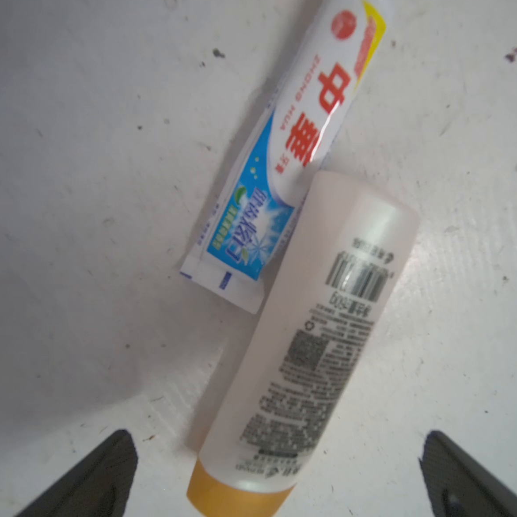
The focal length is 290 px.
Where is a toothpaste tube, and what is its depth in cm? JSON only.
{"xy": [252, 219], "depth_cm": 9.6}
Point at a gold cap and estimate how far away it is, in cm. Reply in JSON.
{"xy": [217, 499], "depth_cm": 10.4}
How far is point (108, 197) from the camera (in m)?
0.094
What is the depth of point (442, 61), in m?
0.098
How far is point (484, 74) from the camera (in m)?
0.101
